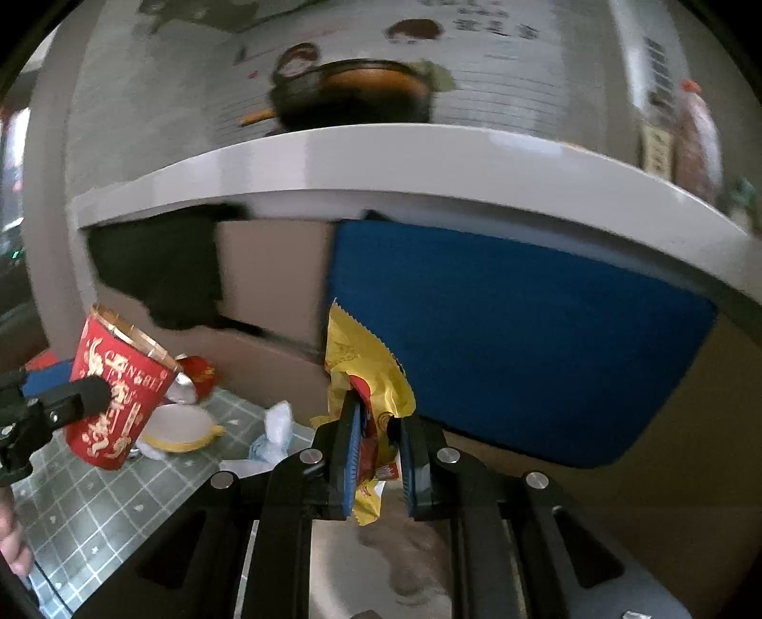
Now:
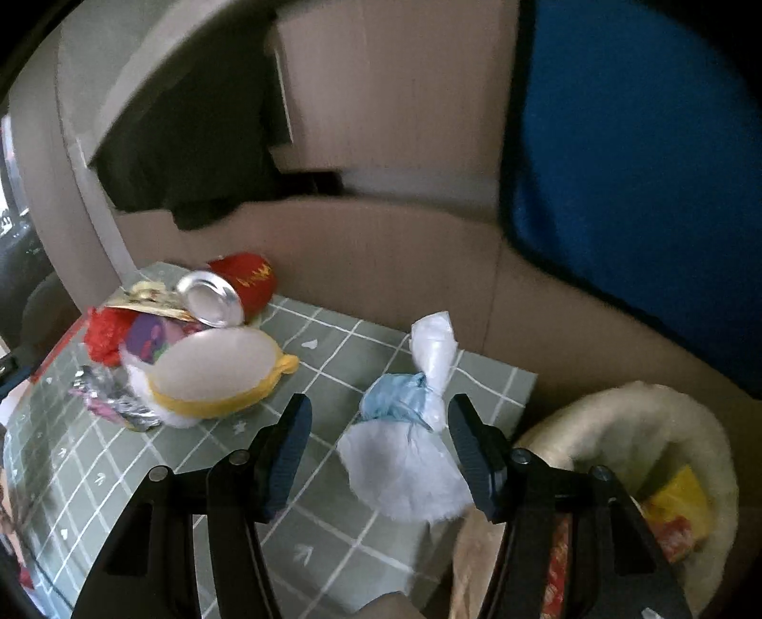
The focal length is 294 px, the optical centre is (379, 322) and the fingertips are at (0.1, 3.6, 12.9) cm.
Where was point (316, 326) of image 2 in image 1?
[238, 411]
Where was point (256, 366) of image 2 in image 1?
[201, 428]
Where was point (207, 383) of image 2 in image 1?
[173, 434]
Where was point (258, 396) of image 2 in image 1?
[199, 445]
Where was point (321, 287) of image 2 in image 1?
[243, 387]
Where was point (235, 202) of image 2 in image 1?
[194, 323]
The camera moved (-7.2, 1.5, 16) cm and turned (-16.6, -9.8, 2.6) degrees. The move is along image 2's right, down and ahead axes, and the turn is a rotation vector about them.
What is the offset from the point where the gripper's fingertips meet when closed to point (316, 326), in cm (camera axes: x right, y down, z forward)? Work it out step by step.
Match in image 1: (238, 411)
Lens distortion: too large to triangulate
Depth by eye ≈ 27.2 cm
Right of the camera = (x - centre x) · depth / focal length = (316 - 379) · 27.2 / 294 = -5.8 cm
Down from the camera = (y - centre y) · depth / focal length = (326 - 322) · 27.2 / 294 = 0.4 cm
From the fingertips = (right, down, depth) - fingertips = (-5.8, 0.4, 27.2) - (0.1, 3.6, 12.9) = (-5.9, -3.2, 14.3) cm
Would the fingertips close on that exact spot? no
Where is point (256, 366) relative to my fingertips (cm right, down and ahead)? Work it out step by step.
Match in image 1: (201, 428)
Lens distortion: too large to triangulate
Depth by eye ≈ 19.2 cm
Right of the camera ≈ -8.6 cm
Down from the camera ≈ 3.1 cm
From the fingertips = (right, down, depth) - fingertips = (-8.6, 3.1, 19.2) - (0.1, 3.6, 12.9) = (-8.7, -0.5, 6.3) cm
Would the fingertips close on that exact spot? no
